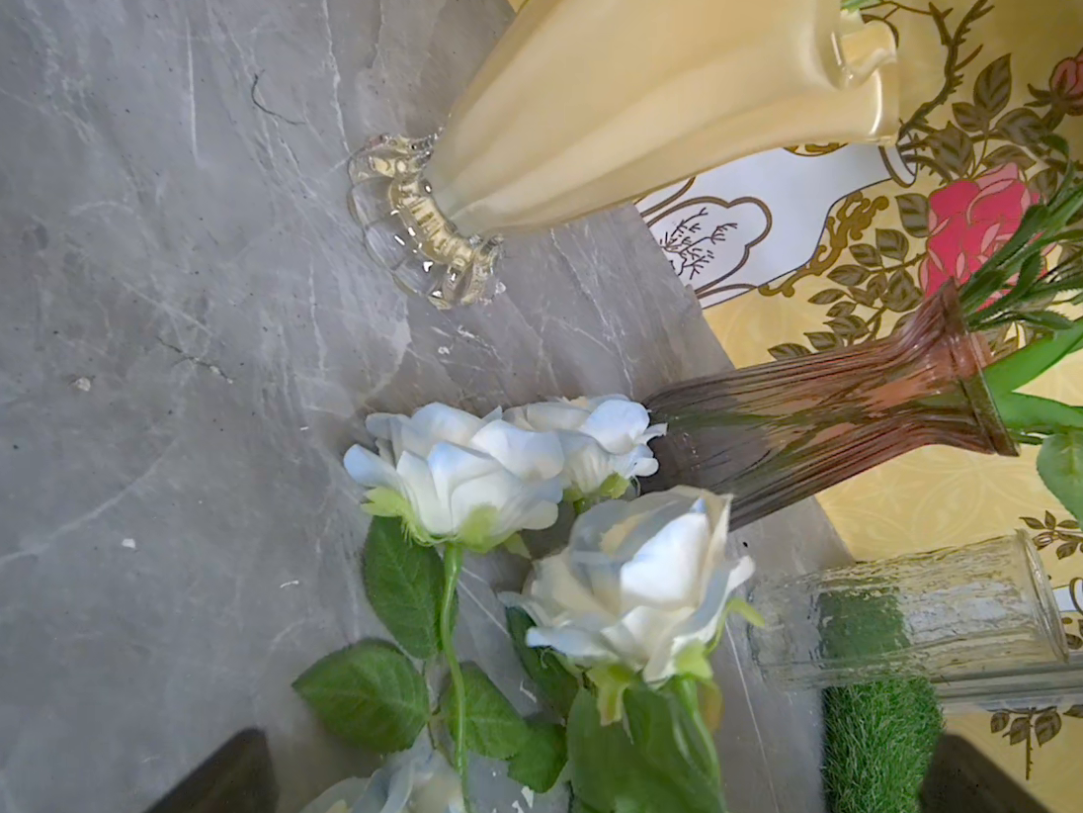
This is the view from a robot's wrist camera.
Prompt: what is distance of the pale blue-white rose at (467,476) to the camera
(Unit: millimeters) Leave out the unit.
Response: 260

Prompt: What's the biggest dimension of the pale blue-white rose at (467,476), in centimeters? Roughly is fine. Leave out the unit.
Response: 9

